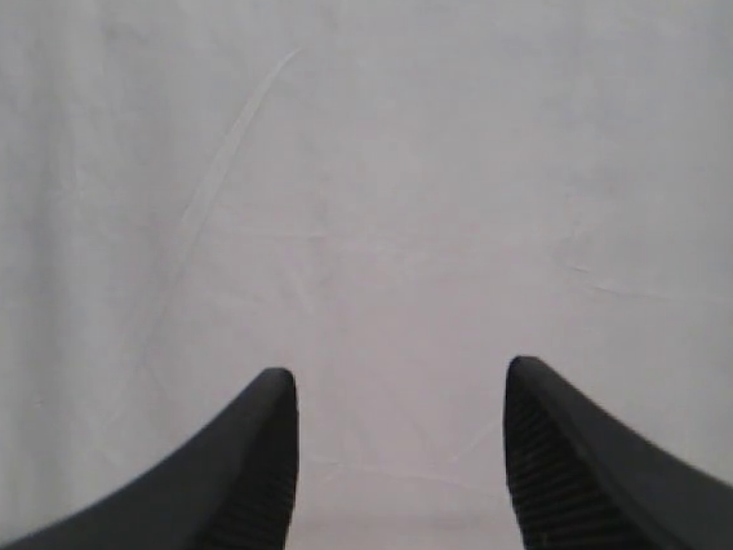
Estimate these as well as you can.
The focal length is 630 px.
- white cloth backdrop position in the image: [377, 171]
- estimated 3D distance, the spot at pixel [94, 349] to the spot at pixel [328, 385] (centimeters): 28.2
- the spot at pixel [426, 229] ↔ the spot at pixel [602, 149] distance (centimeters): 21.8
